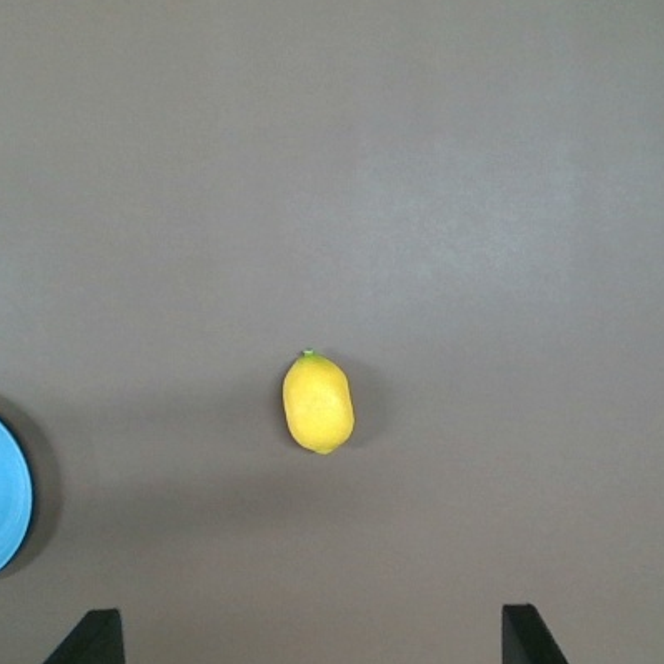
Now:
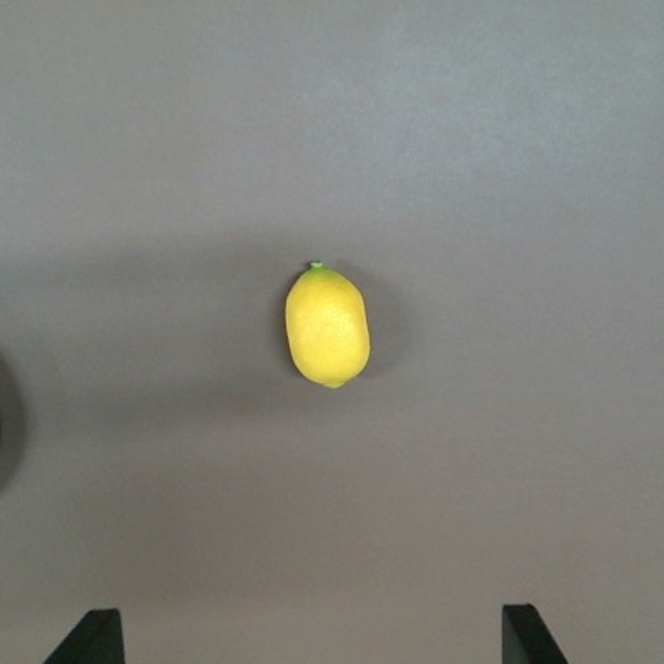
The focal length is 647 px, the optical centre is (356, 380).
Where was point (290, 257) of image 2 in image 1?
[287, 346]
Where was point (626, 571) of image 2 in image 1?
[599, 623]
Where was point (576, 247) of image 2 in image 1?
[522, 332]
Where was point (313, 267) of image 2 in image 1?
[306, 353]
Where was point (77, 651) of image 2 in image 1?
on the gripper
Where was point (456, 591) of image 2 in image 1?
[443, 646]
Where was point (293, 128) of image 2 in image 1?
[288, 246]
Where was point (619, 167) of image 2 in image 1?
[551, 267]
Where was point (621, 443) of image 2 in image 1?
[579, 500]
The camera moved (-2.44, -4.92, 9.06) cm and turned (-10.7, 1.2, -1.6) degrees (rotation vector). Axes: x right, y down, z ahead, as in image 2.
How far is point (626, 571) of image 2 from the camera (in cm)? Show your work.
Match in image 1: (599, 623)
Lens distortion: small
Corrected for the turn = (599, 623) rotated by (10.7, -1.2, 1.6) degrees = (567, 498)
Shift in y = 498 − 571 = -73 px
Pixels from centre = 498 − 380 = 118 px
Depth = (focal length × move down − pixels from centre × move ahead) / shift = (647 × (-4.92) − 118 × 9.06) / (-73) = (-3183.24 − 1069.08) / (-73) = -4252.32 / (-73) = 58.3 cm
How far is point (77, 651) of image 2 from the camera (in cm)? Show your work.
Match in image 1: it moves with the camera, so can't triangulate
Estimated depth ≈ 12.7 cm
